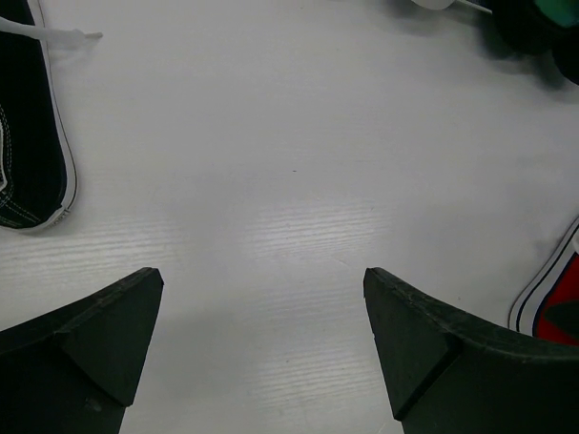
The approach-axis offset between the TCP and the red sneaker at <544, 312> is 6.9 cm.
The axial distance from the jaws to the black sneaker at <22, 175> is 7.8 cm.
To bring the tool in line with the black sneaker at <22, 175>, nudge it left.
